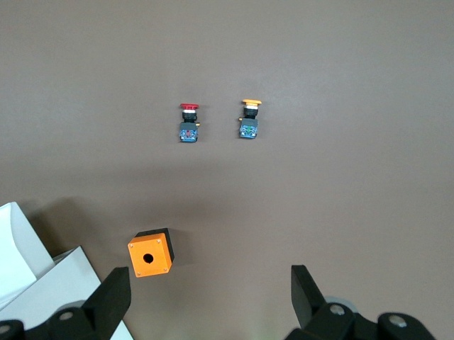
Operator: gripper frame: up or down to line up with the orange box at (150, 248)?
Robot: Down
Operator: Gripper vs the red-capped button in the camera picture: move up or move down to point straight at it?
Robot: Up
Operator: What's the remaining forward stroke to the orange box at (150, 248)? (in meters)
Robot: Roughly 0.390 m
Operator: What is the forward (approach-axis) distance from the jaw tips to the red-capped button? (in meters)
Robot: Roughly 0.408 m
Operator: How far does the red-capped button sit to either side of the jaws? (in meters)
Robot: Left: 0.069 m
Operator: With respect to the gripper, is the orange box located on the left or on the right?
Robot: Left
